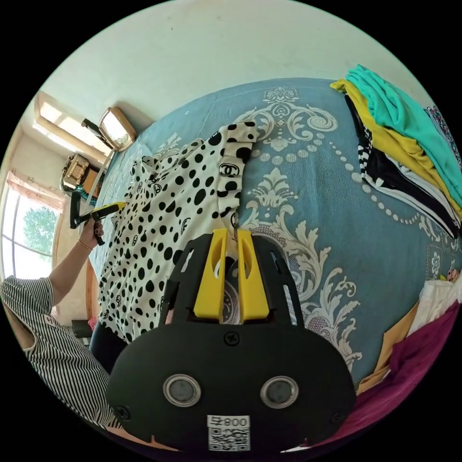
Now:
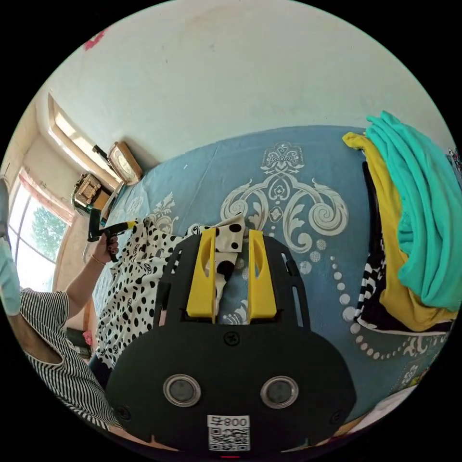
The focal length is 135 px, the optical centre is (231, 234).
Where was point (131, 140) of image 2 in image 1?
[125, 103]
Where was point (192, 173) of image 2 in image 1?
[195, 114]
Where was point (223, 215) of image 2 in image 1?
hidden
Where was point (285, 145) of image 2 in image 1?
[281, 87]
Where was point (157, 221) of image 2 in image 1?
[163, 156]
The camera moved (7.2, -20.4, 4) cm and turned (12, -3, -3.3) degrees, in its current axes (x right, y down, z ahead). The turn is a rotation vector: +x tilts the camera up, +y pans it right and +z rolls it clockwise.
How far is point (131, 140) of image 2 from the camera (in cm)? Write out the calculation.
Same point in image 1: (125, 103)
Lens distortion: too large to triangulate
Estimated depth ≈ 81.9 cm
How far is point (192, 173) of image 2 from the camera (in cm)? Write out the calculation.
Same point in image 1: (195, 114)
Lens distortion: too large to triangulate
Estimated depth ≈ 60.9 cm
